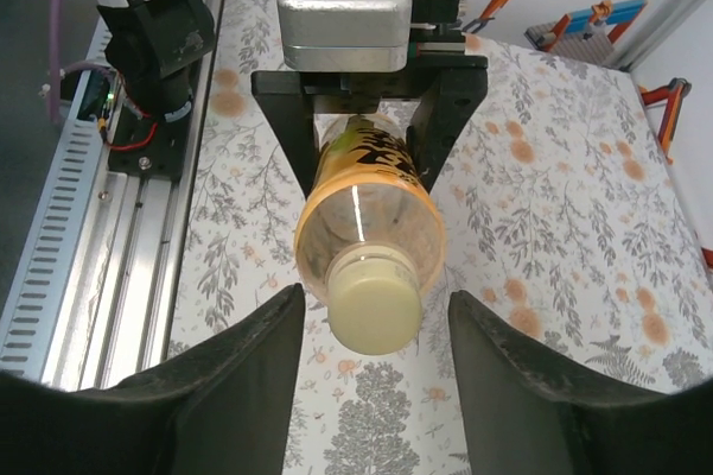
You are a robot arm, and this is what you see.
Determine if the end effector, advanced 0.053 metres along its pointing direction, would still be short of the amber yellow-labelled plastic bottle.
Answer:
No.
